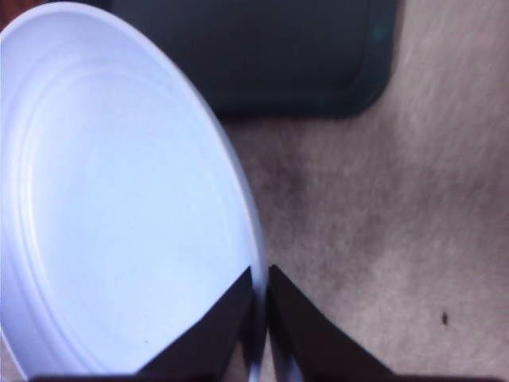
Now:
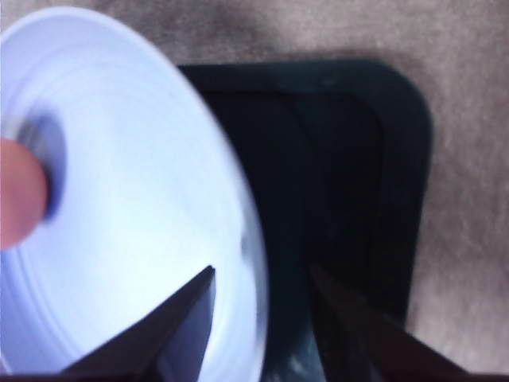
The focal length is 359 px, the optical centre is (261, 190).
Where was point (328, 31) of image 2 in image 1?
out of view
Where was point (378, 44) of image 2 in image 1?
out of view
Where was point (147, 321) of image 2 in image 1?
on the gripper
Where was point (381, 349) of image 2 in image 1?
on the gripper
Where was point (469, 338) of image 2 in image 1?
out of view
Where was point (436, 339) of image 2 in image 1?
out of view
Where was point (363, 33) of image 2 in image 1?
out of view
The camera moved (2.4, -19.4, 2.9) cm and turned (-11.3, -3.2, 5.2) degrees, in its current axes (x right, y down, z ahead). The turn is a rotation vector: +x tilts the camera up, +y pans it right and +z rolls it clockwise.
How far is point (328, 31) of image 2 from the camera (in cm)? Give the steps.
Same point in image 1: out of view, so can't triangulate
Depth by eye ≈ 11.6 cm
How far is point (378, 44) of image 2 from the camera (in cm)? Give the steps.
Same point in image 1: out of view, so can't triangulate
Depth by eye ≈ 11.0 cm
